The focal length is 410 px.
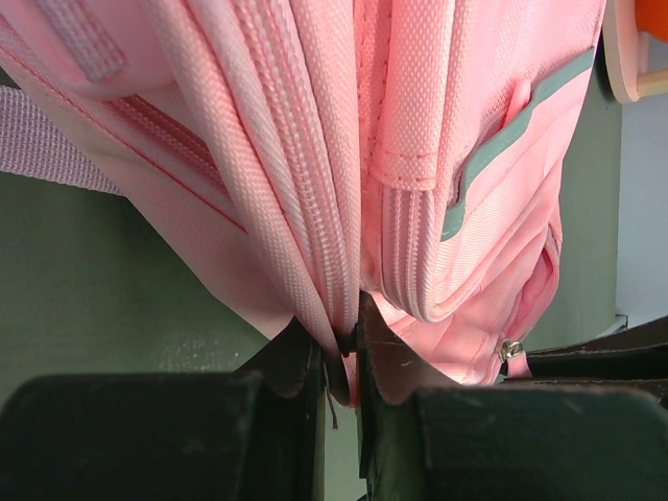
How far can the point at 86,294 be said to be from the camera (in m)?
0.134

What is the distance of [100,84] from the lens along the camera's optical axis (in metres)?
0.082

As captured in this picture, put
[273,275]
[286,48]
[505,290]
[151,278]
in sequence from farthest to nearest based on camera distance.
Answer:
[505,290], [151,278], [273,275], [286,48]

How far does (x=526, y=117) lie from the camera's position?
173 mm

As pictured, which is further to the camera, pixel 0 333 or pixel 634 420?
pixel 0 333

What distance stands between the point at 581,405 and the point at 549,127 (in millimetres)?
215

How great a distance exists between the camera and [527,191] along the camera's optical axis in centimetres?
21.5

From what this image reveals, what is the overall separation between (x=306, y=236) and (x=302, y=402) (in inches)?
1.48

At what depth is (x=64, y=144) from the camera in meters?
0.125

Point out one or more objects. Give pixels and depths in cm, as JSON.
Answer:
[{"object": "bag", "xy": [314, 157], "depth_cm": 8.2}]

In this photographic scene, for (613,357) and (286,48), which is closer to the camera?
(286,48)

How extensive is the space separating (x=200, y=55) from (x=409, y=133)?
50 millimetres

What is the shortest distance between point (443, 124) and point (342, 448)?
0.186m

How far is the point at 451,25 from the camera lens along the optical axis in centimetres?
9.1

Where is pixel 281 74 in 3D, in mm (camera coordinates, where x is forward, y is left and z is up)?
(73, 10, 32)

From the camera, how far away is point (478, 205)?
16.7cm

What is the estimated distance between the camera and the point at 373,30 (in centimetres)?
9.0

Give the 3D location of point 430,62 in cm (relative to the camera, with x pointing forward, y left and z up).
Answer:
(9.1, -2.0, 4.2)
